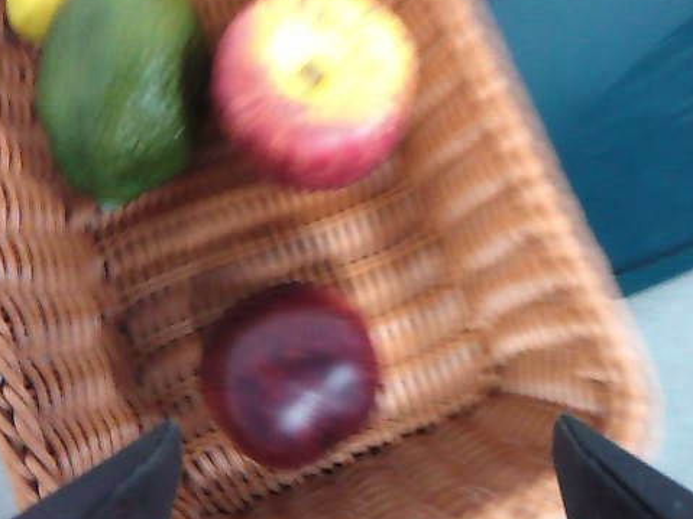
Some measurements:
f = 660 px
**need width of the dark purple round plum
Reply in plain English.**
My estimate is 0.055 m.

**If I drew a straight line from the red-and-yellow apple located at (313, 75) to the green fruit located at (117, 84), how long would it be? Reply in plain English.**
I'd say 0.064 m.

**Give me the depth of the green fruit. Reply in plain English.**
0.215 m or so.

